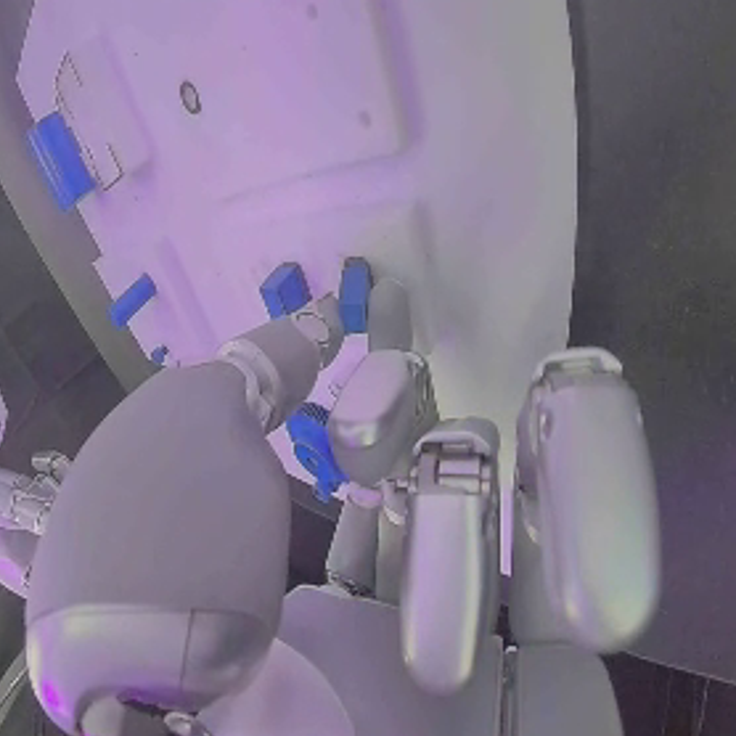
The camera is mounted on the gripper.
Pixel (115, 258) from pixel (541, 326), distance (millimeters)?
328 millimeters
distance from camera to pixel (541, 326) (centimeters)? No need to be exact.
12 centimeters
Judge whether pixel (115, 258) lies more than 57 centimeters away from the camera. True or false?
False
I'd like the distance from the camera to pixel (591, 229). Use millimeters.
101 millimeters
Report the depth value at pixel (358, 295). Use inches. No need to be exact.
5 inches
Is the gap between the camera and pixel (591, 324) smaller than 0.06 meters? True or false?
False
